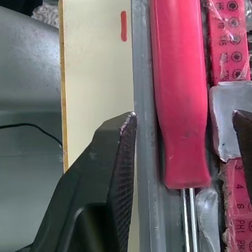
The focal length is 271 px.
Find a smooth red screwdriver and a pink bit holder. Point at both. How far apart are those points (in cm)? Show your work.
Smooth red screwdriver: pixel (178, 70), depth ≈ 11.1 cm
Pink bit holder: pixel (228, 28), depth ≈ 11.8 cm
Difference in the image plane ≈ 2.9 cm
Depth difference = 11.8 − 11.1 = 0.7 cm
Total distance = √(difference in the image plane² + depth difference²) = √(2.9² + 0.7²) = 3.0 cm
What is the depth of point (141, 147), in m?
0.113
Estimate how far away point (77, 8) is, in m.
0.144
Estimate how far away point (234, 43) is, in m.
0.118
